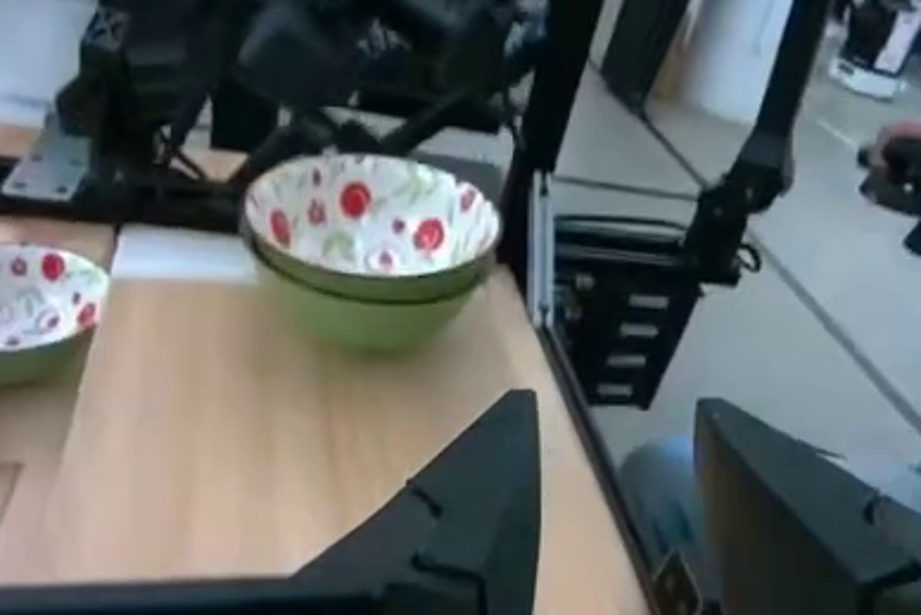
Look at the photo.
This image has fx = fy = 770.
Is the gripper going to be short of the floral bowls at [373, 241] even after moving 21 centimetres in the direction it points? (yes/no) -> Yes
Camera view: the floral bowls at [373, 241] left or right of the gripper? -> Left
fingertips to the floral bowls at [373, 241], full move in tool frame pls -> 10.6 centimetres to the left, then 5.5 centimetres down, then 28.9 centimetres forward
